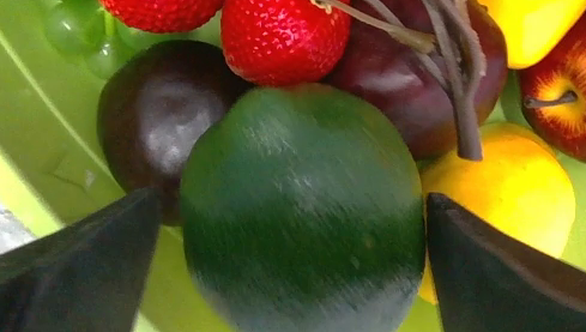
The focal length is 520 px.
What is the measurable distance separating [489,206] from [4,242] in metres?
0.198

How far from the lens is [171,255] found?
0.189 metres

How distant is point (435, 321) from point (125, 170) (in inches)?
5.32

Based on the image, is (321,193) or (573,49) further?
(573,49)

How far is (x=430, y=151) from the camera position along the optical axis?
180mm

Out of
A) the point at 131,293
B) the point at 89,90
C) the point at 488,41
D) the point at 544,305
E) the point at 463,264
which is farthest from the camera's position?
the point at 89,90

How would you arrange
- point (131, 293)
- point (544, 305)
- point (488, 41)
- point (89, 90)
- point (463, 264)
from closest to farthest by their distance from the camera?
point (544, 305) → point (463, 264) → point (131, 293) → point (488, 41) → point (89, 90)

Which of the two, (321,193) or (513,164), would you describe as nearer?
(321,193)

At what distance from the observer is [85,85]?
0.186 metres

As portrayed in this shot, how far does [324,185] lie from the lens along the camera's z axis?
116mm

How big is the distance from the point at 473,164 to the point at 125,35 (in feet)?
0.423

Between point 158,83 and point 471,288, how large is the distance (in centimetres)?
11.0

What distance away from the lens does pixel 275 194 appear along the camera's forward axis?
0.382 feet

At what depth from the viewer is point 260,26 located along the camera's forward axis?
0.449 feet

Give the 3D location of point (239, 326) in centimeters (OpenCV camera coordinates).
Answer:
(-1.3, 3.9, 13.0)

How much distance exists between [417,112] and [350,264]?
0.071 m

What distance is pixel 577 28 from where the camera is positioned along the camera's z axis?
0.193 meters

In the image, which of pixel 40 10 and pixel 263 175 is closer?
pixel 263 175

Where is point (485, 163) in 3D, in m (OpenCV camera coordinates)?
(0.066, -0.001, 0.176)

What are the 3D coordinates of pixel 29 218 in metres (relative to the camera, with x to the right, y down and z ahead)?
(-0.070, 0.014, 0.141)

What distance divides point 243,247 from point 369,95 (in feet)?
0.245

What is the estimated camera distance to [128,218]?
0.131 metres

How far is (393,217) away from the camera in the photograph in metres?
0.121
